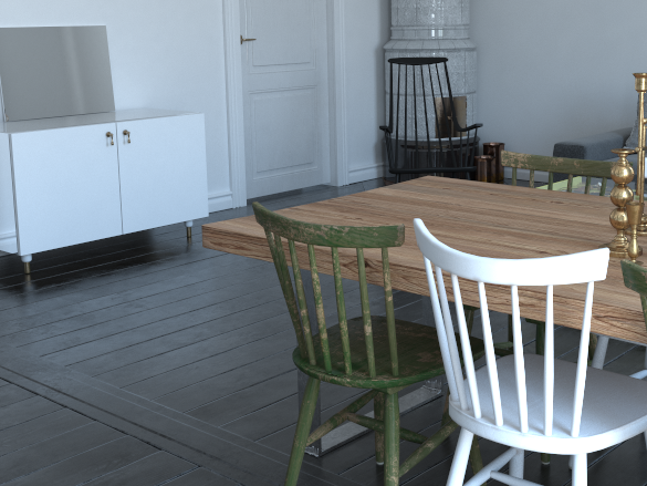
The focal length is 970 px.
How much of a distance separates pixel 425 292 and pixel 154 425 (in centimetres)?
133

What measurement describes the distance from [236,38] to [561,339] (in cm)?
348

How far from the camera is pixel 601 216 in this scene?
2.67 m

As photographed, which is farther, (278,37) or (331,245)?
(278,37)

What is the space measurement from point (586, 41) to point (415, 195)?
14.3ft

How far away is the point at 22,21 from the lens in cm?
537

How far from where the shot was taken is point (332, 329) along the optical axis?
2.64m

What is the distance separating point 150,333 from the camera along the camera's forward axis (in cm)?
408

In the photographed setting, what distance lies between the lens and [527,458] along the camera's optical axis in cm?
284

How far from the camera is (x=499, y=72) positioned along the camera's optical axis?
24.4 ft

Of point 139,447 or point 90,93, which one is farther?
point 90,93

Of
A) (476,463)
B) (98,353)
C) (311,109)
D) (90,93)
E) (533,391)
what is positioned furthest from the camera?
(311,109)

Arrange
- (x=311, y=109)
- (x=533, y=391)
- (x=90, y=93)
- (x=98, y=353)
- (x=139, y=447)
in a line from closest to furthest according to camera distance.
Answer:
(x=533, y=391)
(x=139, y=447)
(x=98, y=353)
(x=90, y=93)
(x=311, y=109)

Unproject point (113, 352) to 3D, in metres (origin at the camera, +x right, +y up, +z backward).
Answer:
(-0.81, -0.42, -3.87)

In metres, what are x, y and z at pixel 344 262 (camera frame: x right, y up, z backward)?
(0.05, -0.05, -2.32)

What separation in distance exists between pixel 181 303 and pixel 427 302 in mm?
1552

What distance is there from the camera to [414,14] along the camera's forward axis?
281 inches

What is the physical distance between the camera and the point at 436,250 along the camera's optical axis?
1958 mm

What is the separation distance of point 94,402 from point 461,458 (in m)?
1.60

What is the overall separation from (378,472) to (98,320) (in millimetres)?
1884

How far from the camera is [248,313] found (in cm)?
430

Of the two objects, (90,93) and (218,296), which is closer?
(218,296)

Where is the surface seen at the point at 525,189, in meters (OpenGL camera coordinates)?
(0.65, 0.17, -3.07)
